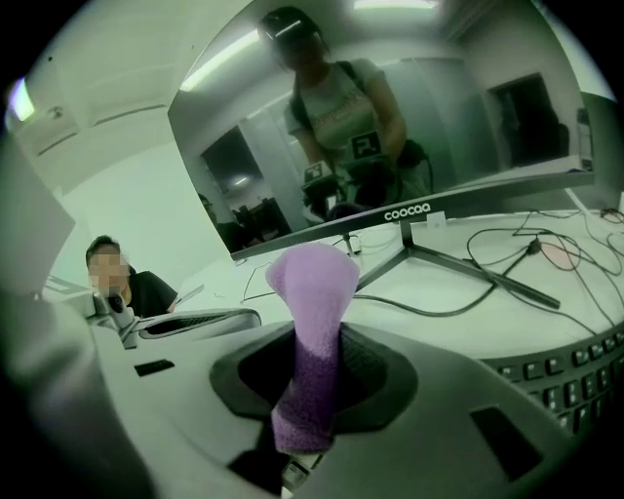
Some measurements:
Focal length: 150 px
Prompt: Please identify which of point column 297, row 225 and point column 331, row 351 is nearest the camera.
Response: Point column 331, row 351.

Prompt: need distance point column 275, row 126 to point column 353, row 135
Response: 3.3 in.

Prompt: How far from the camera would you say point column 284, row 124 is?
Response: 4.9 in.

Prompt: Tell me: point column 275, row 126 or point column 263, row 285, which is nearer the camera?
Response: Point column 275, row 126.

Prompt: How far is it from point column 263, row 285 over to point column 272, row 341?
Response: 12.9 in.

